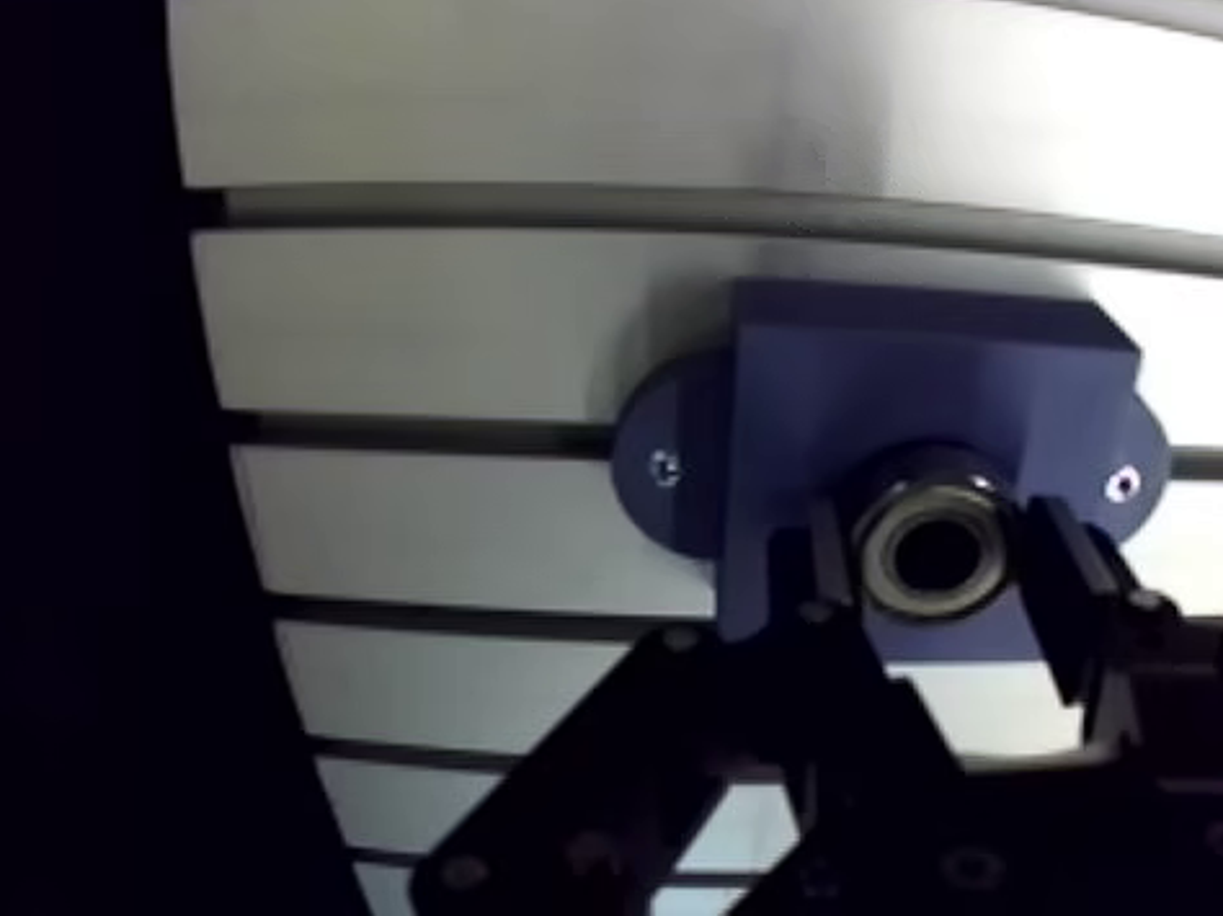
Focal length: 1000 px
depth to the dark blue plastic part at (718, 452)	194 millimetres
